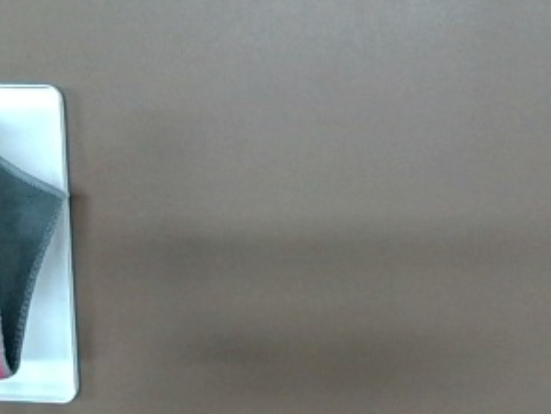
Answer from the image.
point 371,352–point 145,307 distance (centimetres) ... 17.4
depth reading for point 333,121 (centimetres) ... 51.8
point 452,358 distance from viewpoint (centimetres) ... 54.1
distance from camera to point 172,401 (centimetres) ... 56.6
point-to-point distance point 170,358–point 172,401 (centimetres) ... 3.6
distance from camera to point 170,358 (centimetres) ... 56.0
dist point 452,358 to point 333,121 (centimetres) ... 19.9
